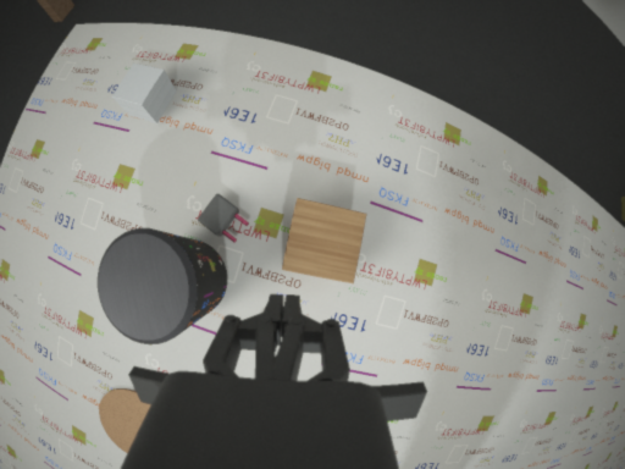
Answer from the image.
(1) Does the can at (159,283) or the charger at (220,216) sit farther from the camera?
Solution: charger
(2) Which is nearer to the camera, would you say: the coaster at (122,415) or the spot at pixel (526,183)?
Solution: coaster at (122,415)
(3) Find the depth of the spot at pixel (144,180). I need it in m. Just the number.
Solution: 0.264
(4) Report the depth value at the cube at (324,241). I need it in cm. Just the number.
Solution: 22.1
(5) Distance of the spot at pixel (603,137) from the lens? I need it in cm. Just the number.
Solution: 141.5
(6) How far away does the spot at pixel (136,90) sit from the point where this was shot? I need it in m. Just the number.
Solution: 0.227
